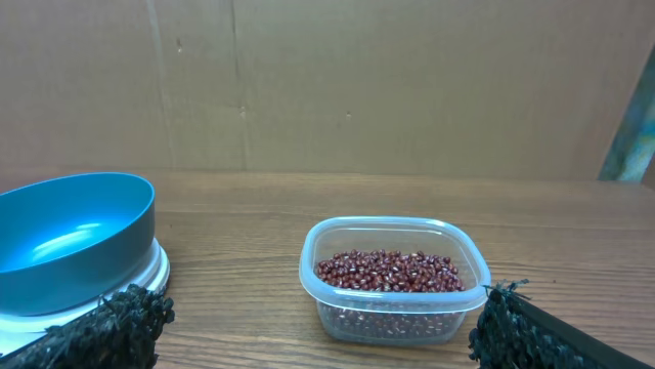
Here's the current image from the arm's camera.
**If this photo were cut into a left photo and a right photo, which one, right or left, would the teal-blue bowl at x=76, y=218 mostly fit into?**
Left.

**Does the teal-blue bowl at x=76, y=218 fall inside the left half of the frame?**
Yes.

